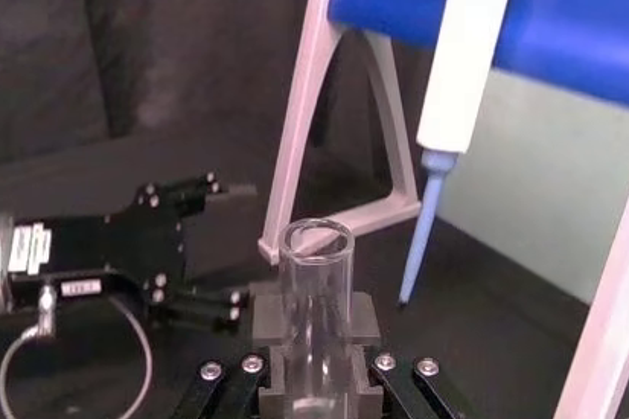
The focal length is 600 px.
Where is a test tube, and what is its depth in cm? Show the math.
Pixel: (309, 235)
Edges: (287, 327), (349, 327)
Span in the image = 349 - 287 = 62 px
Physical span ≈ 1.5 cm
Depth = focal length * physical span / span in the image = 600 * 1.5 / 62 = 14.5 cm
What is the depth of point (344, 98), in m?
0.877
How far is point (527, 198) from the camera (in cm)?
84.8
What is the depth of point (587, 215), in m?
0.769
